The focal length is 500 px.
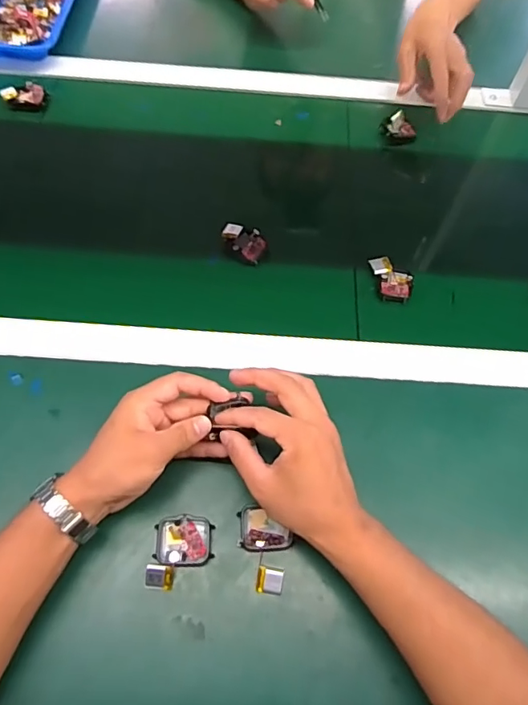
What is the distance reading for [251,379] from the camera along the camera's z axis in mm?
407

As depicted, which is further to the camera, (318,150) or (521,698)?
(318,150)

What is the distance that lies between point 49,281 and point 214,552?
1.080 ft

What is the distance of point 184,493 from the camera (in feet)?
1.43

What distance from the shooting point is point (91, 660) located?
0.37m

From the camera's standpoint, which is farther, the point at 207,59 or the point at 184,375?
the point at 207,59

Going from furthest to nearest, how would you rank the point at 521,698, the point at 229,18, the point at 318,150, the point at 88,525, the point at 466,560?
the point at 318,150 > the point at 229,18 > the point at 466,560 > the point at 88,525 > the point at 521,698

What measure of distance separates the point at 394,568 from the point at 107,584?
22.1 centimetres

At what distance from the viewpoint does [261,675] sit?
37.9 centimetres

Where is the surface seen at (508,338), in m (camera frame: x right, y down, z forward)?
(0.263, -0.015, 0.540)

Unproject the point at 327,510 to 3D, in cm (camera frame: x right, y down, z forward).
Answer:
(4.6, 11.5, 36.4)

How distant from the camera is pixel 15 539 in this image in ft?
1.16

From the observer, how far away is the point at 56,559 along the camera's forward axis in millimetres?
364

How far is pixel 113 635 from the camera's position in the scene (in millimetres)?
380

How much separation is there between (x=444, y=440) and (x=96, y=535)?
12.49 inches

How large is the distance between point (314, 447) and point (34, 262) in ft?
1.20

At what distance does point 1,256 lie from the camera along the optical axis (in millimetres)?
529

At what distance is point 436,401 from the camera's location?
1.574 ft

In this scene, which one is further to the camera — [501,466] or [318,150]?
[318,150]

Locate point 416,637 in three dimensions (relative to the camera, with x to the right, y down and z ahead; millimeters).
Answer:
(103, 191, 336)

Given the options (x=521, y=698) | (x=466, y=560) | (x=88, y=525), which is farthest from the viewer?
(x=466, y=560)

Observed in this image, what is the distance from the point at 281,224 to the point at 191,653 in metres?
0.94

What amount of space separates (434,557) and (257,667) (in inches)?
6.62
